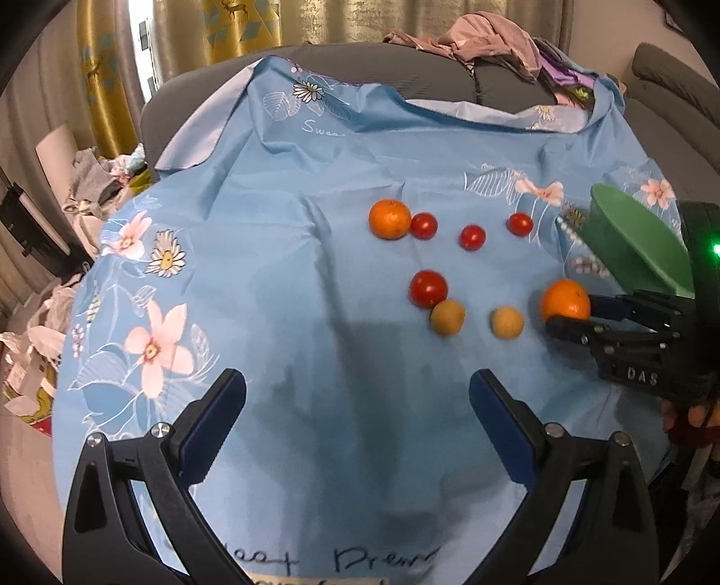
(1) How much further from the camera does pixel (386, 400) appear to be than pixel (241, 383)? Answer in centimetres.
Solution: Looks like 6.5 cm.
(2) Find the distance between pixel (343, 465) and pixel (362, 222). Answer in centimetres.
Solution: Around 22.4 cm, point to point.
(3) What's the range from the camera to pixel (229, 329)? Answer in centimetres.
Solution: Maybe 20.0 cm.
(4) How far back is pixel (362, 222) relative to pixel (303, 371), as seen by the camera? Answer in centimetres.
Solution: 10.2 cm.
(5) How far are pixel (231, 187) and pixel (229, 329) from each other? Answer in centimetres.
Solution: Looks like 22.1 cm.
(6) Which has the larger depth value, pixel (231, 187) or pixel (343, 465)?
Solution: That would be pixel (231, 187).
